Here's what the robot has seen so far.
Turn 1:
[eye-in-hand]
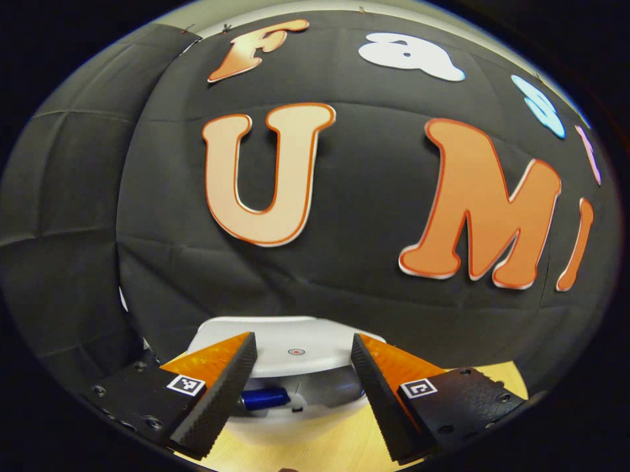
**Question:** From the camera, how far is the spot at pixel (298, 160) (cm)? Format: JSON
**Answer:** {"answer_cm": 31.6}

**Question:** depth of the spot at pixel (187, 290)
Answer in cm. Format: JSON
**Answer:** {"answer_cm": 49.3}

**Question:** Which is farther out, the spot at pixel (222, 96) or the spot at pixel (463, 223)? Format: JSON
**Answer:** {"answer": "spot at pixel (222, 96)"}

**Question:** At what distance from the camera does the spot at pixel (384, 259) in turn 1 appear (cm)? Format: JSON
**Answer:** {"answer_cm": 31.9}

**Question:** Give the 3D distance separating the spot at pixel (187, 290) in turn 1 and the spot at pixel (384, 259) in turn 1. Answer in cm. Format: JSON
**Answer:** {"answer_cm": 51.6}

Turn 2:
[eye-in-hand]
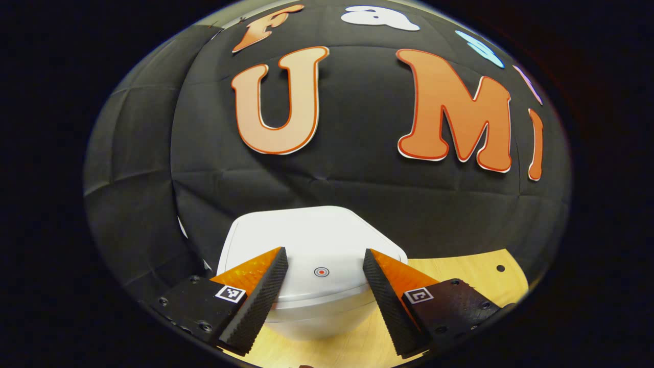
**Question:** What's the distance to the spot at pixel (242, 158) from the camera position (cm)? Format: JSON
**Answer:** {"answer_cm": 40.9}

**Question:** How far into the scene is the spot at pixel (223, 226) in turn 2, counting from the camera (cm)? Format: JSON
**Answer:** {"answer_cm": 54.0}

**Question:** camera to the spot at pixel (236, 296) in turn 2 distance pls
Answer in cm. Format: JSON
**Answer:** {"answer_cm": 6.1}

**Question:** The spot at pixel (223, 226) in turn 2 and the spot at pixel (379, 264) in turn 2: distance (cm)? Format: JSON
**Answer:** {"answer_cm": 62.9}

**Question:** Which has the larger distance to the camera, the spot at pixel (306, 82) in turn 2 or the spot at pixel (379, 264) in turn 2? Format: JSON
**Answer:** {"answer": "spot at pixel (306, 82) in turn 2"}

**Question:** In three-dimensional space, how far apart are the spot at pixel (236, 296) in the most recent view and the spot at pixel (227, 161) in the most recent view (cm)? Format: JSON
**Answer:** {"answer_cm": 46.8}

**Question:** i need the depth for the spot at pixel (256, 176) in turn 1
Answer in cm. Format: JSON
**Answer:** {"answer_cm": 36.1}

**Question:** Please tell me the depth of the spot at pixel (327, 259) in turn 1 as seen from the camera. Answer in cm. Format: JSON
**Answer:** {"answer_cm": 35.1}

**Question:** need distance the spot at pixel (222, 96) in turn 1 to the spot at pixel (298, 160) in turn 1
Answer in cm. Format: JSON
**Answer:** {"answer_cm": 30.8}

